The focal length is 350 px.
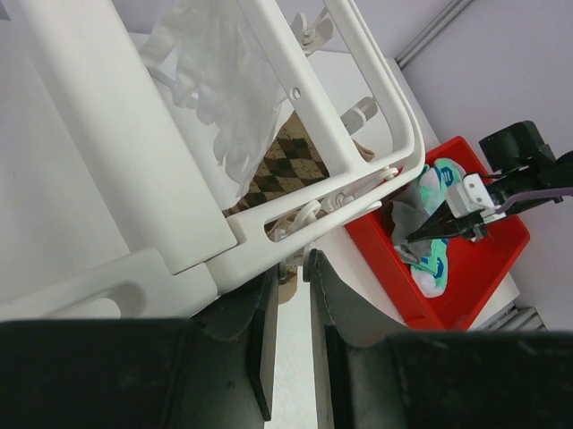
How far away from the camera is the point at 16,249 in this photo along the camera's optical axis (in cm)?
38.9

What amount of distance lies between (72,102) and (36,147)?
44.3 cm

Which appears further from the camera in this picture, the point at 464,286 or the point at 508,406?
the point at 464,286

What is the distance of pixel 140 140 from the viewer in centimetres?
9.7

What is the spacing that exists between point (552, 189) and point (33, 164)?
663 mm

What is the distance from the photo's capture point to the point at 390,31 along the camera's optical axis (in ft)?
2.830

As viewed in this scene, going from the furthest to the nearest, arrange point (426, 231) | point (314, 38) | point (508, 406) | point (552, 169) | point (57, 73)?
point (426, 231) → point (552, 169) → point (314, 38) → point (57, 73) → point (508, 406)

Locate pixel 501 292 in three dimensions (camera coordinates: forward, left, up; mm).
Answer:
(806, -490, -181)

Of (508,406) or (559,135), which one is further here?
(559,135)

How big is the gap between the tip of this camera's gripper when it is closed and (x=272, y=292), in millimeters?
45

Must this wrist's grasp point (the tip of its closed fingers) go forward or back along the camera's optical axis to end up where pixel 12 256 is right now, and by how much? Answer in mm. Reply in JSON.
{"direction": "forward", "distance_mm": 236}

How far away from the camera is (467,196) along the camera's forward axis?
1.418 feet

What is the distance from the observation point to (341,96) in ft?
2.612

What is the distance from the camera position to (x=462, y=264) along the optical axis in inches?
29.93

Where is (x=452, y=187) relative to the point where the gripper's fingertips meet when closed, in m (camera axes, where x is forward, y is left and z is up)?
(0.295, -0.205, 0.055)

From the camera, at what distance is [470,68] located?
0.855m

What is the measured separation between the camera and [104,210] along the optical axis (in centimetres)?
45.1

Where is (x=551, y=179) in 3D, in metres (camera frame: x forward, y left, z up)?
(0.449, -0.339, 0.047)

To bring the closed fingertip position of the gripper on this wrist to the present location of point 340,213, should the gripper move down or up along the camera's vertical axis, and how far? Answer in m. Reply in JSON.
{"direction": "up", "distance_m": 0.020}

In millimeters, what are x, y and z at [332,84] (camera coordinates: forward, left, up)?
(797, -95, 299)

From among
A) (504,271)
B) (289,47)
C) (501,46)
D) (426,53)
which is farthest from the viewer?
(426,53)

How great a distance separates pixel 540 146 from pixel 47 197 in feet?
2.129

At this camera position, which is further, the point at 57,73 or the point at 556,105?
the point at 556,105

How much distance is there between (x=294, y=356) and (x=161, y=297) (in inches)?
17.66

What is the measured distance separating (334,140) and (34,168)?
0.440 meters

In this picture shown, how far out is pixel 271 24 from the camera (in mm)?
153

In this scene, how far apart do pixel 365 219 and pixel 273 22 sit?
462mm
